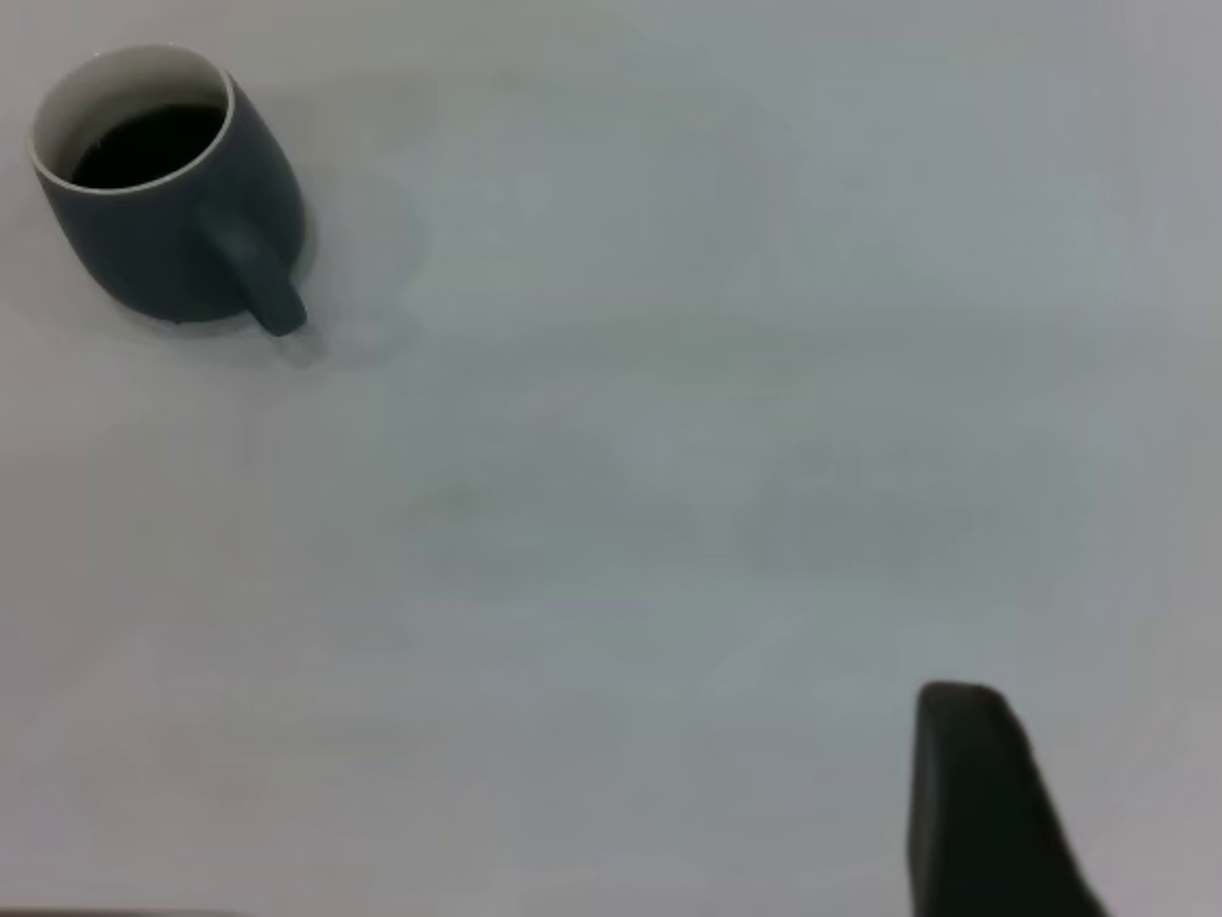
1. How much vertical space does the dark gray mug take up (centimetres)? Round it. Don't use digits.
Eight centimetres.
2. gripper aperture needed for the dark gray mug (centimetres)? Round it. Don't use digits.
Nine centimetres.
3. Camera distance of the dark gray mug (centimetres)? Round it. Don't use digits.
Fifty centimetres.
